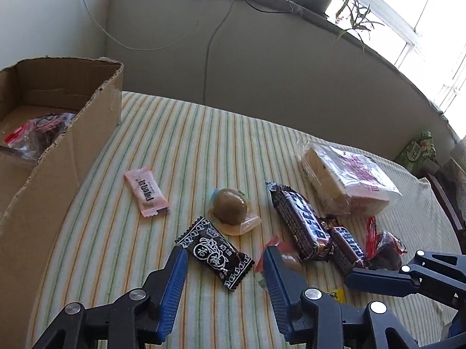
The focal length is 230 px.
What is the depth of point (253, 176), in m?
0.211
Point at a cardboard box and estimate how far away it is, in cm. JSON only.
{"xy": [47, 185], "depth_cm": 9.3}
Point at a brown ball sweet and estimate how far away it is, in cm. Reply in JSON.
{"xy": [229, 207], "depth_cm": 16.5}
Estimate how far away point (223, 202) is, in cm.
16.5
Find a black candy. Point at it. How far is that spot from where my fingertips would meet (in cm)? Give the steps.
Where the fingertips would meet: at (224, 252), depth ≈ 13.1 cm
Black candy: at (214, 251), depth ≈ 14.2 cm
Ahead = object depth - fingertip depth = 14.2 - 13.1 = 1.1 cm
Right of the fingertips ≈ -0.6 cm
Down from the fingertips ≈ 0.2 cm
Total distance = sqrt(ahead^2 + right^2 + down^2) = sqrt(1.1^2 + (-0.6)^2 + 0.2^2) = 1.3 cm
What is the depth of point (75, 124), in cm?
10.7
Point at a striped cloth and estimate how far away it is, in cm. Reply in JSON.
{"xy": [222, 345], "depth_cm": 11.1}
